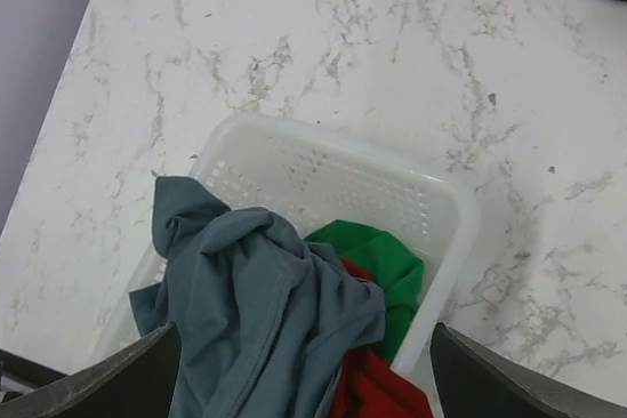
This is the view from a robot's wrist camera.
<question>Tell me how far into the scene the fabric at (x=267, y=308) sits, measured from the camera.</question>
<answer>The range from the camera to the fabric at (x=267, y=308) is 315 mm.</answer>
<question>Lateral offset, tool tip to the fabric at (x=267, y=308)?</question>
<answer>The TCP must translate sideways to align with the fabric at (x=267, y=308), by 27 mm to the left.</answer>
